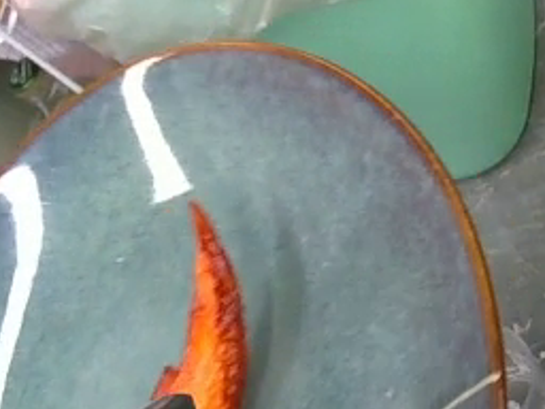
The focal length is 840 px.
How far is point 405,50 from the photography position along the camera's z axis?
0.44 meters

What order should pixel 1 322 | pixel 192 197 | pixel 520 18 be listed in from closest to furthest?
pixel 192 197, pixel 1 322, pixel 520 18

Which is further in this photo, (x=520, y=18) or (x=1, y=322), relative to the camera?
(x=520, y=18)

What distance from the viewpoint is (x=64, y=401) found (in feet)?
0.85

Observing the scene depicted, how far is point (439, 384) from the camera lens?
171 mm

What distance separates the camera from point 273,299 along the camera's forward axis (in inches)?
8.34

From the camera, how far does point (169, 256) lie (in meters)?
0.24

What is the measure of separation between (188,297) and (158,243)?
20mm

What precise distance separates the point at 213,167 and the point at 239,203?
14 mm

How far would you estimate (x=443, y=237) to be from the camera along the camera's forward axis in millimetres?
178

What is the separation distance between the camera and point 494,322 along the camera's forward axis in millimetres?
165

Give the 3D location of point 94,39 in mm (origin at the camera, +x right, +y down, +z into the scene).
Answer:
(-85, -79, 438)

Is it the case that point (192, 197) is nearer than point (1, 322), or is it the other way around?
point (192, 197)

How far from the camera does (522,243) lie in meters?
0.51

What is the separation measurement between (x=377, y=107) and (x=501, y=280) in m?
0.34

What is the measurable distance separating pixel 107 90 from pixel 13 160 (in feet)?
0.15

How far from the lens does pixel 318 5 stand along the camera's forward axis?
0.40 m

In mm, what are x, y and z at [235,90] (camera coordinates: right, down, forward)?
(-9, -29, 230)

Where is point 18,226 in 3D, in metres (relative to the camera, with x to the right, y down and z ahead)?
(-0.079, 0.008, 0.279)

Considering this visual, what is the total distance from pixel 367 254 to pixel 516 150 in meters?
0.38

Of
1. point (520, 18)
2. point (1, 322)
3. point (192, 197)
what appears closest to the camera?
point (192, 197)

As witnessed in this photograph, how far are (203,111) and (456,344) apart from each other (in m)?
0.10

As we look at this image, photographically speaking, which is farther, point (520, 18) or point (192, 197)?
point (520, 18)
